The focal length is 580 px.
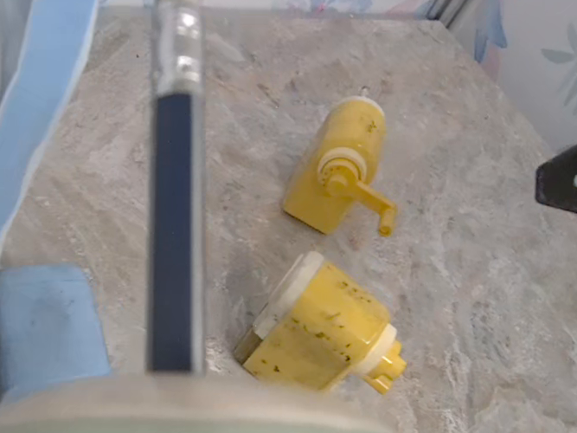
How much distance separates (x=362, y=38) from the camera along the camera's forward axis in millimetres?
761

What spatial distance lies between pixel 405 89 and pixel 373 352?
439mm

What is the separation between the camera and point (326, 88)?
2.153 feet

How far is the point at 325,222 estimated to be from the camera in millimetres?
498

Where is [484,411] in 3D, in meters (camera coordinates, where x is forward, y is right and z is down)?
(0.464, 0.144, 0.142)

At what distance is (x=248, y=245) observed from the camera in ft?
1.509

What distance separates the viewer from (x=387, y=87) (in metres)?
0.712

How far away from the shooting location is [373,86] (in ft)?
2.299

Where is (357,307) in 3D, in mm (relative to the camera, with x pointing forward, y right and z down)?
(345, 37, 51)

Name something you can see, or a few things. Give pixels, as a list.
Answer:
- dark pencil [174,185]

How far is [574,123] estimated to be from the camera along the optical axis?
0.833 m

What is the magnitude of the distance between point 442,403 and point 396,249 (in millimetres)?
138

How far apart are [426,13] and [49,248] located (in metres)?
0.717

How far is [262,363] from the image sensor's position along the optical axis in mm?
373

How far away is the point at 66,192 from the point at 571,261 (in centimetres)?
50.6
